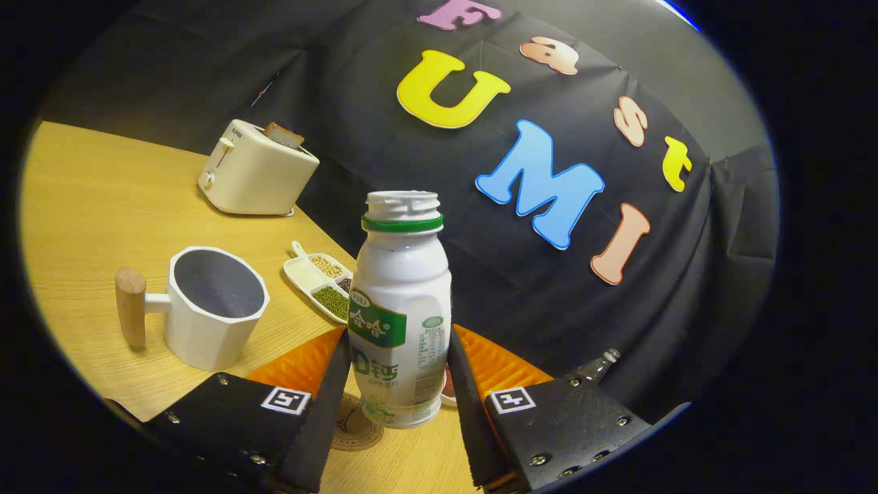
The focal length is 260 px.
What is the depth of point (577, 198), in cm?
64.2
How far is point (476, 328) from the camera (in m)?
0.70
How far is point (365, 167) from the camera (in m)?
0.79
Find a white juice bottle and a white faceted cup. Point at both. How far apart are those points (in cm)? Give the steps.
White juice bottle: pixel (400, 305), depth ≈ 10.2 cm
White faceted cup: pixel (219, 305), depth ≈ 17.6 cm
Difference across the image ≈ 16.4 cm
Depth difference = 17.6 − 10.2 = 7.4 cm
Distance = √(difference across the image² + depth difference²) = √(16.4² + 7.4²) = 18.0 cm
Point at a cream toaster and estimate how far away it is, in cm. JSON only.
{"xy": [258, 169], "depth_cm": 45.2}
